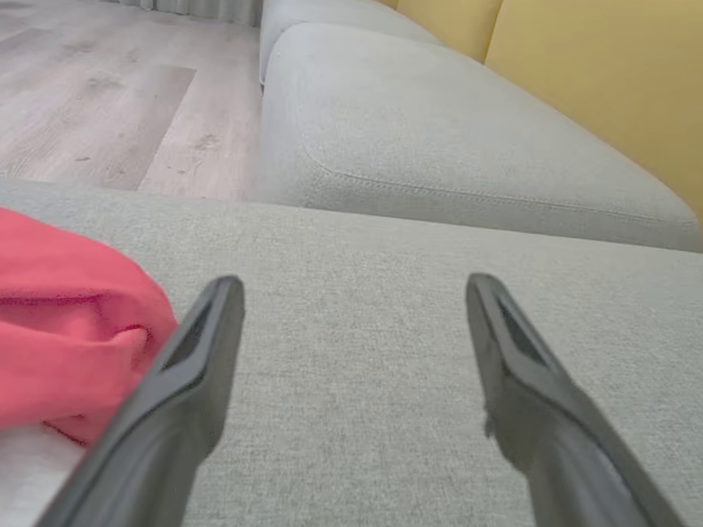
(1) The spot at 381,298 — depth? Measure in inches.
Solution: The depth is 12.3 in.
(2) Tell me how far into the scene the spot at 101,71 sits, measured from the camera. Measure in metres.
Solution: It's about 1.913 m away.
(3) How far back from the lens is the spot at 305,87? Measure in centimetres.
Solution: 87.6 cm or so.
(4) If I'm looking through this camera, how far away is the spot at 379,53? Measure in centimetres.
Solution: It's roughly 113.2 cm from the lens.
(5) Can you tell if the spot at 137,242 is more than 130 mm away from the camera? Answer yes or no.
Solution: Yes
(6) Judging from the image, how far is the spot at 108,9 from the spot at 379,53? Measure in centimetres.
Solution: Looks like 248.3 cm.
